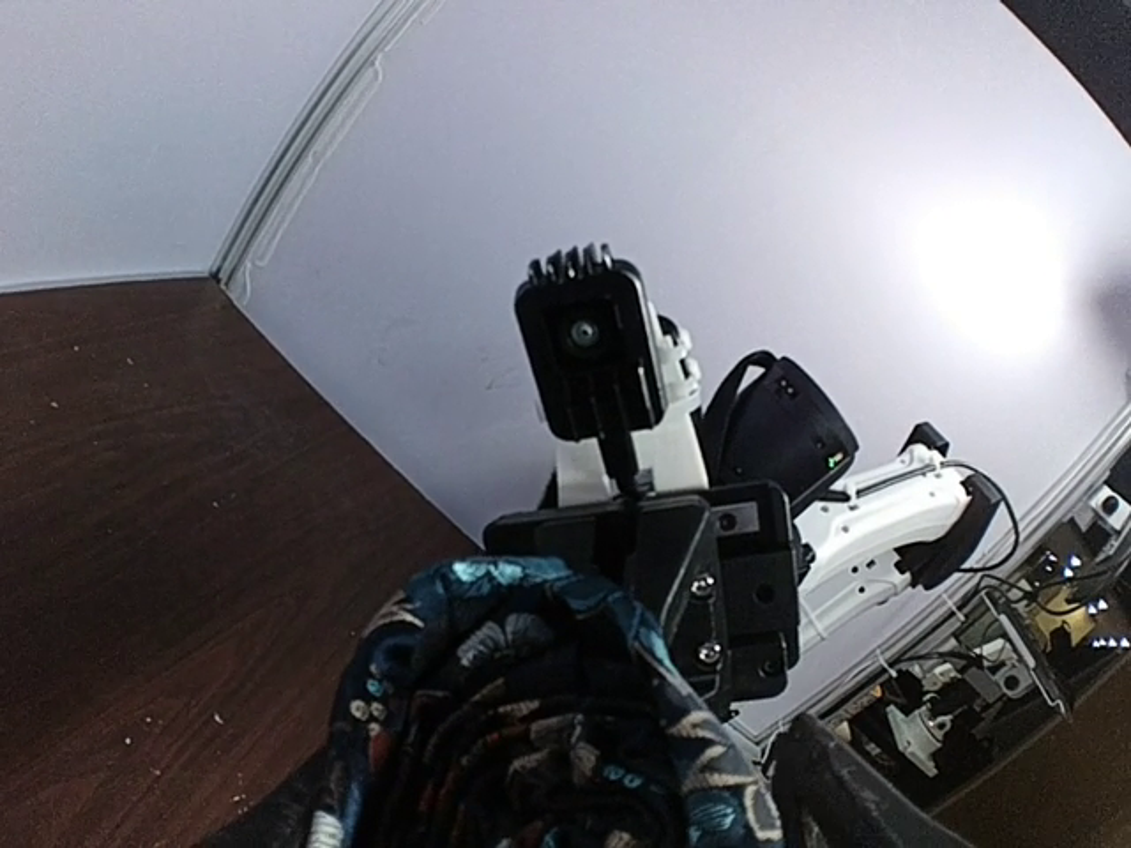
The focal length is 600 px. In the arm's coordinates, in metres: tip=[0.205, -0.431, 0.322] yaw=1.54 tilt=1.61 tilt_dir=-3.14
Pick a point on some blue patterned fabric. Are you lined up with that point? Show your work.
Blue patterned fabric: pixel (516, 711)
Where the gripper would land, going straight down: (586, 750)
Gap right in the image: about -0.016 m
Gap up in the image: about -0.002 m
Image right, in the arm's axes = (cos(yaw), sin(yaw)) = (cos(1.54), sin(1.54)) = (0.031, 1.000)
Image up, in the arm's axes = (-sin(yaw), cos(yaw)) = (-1.000, 0.031)
Move = gap right * image right + gap up * image up = -0.016 * (0.031, 1.000) + (-0.002) * (-1.000, 0.031) = (0.002, -0.016) m
Target = tip + move = (0.205, -0.431) + (0.002, -0.016) = (0.207, -0.447) m
Length of the move = sqrt(0.002^2 + (-0.016)^2) = 0.016 m
Lined up (within 0.02 m)? 0.016 < 0.02, so yes
